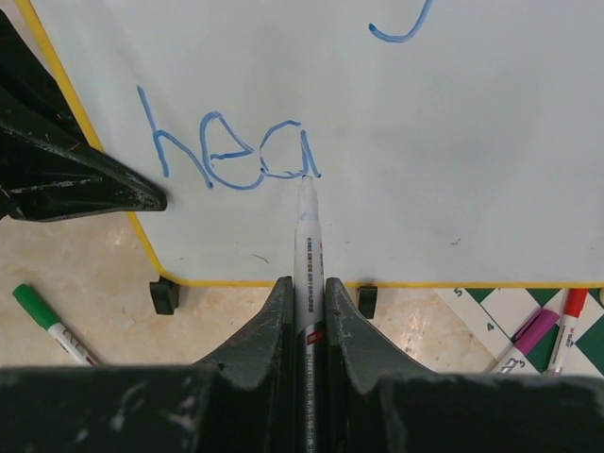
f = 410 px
### Next, the distance between the point at <117, 146> and the point at <523, 305>. (Unit: m) Use a full sentence.
The Euclidean distance from the point at <117, 146> to the point at <523, 305> measures 0.309 m.

### Give me the depth of the point at <262, 366>. (Unit: m) Use a full sentence.
The distance between the camera and the point at <262, 366> comes out to 0.069 m.

### Camera-to-white marker located at <307, 245> range, in m? Use a full sentence. If something is missing from the image, reply n/a.
The camera is separated from the white marker located at <307, 245> by 0.140 m.

